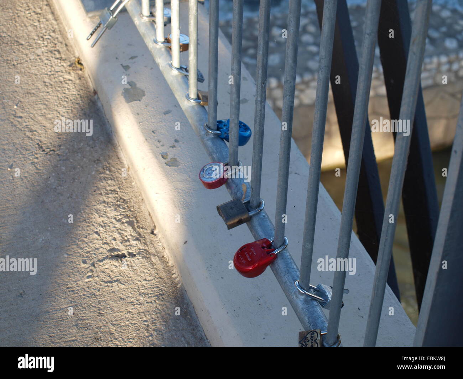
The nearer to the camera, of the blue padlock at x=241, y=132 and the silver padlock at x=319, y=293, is the silver padlock.
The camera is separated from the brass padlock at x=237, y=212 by 1.014 m.
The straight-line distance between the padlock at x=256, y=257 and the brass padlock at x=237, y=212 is 0.072 m.
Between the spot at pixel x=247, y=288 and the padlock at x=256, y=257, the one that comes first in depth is the padlock at x=256, y=257.
